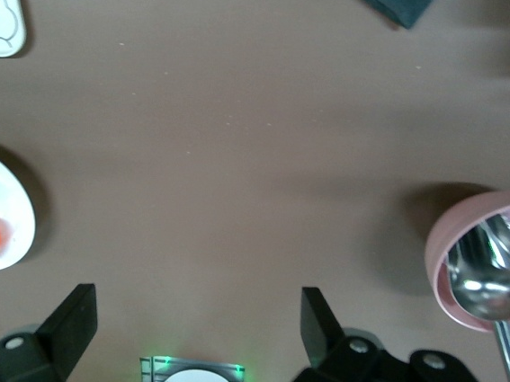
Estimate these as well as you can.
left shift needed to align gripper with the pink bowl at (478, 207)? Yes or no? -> no
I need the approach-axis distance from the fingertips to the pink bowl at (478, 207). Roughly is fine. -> approx. 25cm
